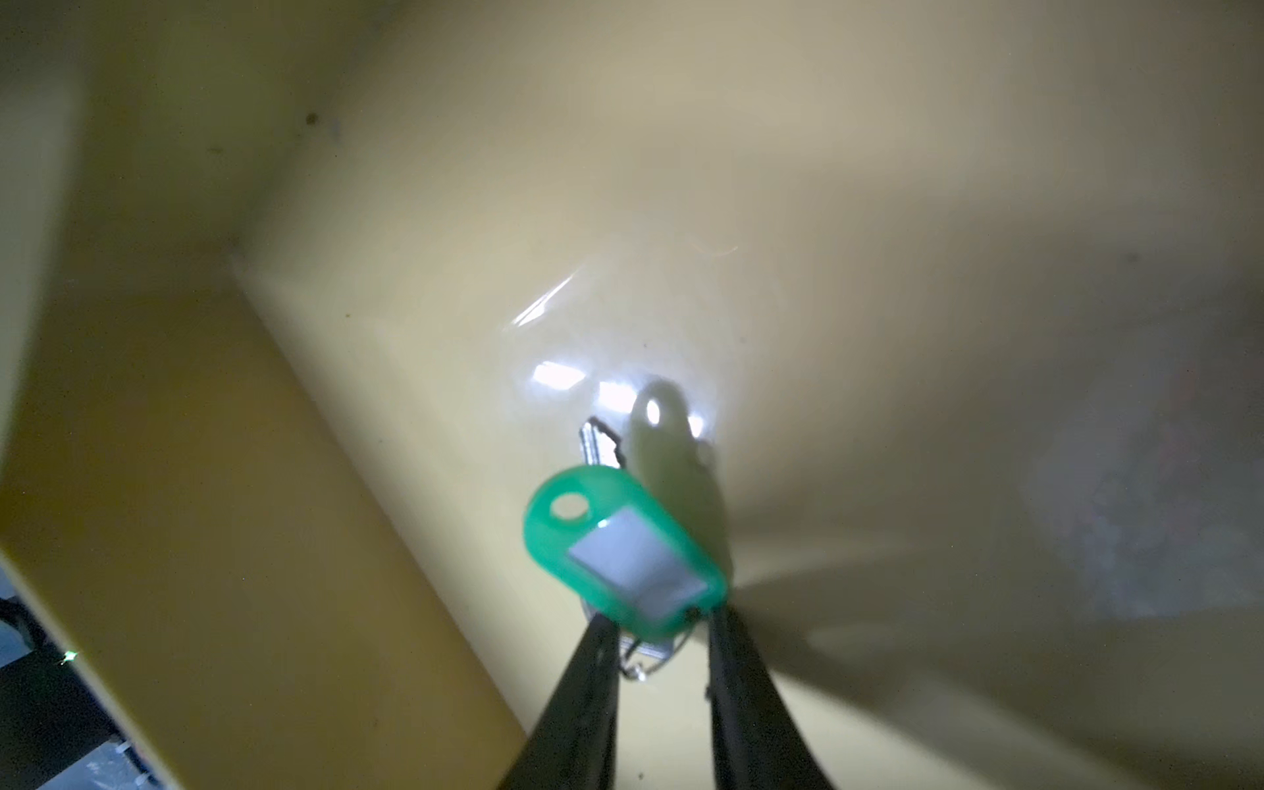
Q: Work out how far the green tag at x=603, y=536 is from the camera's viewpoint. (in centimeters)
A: Approx. 8.1 centimeters.
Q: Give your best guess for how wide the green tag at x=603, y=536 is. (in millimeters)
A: Approx. 23 millimeters.
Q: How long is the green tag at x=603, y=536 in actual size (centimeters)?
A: Approx. 4.0 centimeters.
